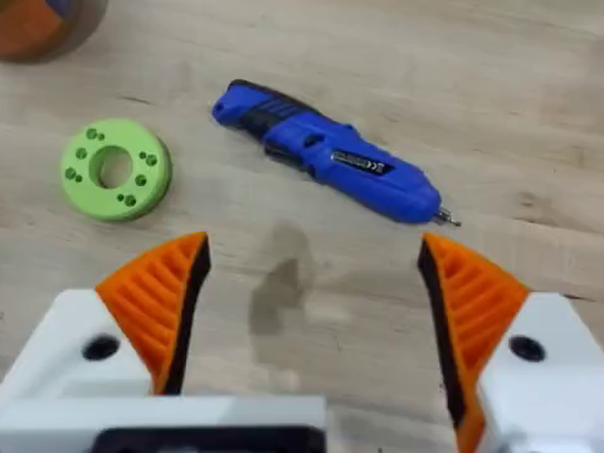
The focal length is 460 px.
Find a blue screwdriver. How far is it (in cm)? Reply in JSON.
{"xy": [327, 154], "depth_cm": 35.5}
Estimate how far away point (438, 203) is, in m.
0.37
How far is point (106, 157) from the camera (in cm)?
38.6
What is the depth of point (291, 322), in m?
0.41
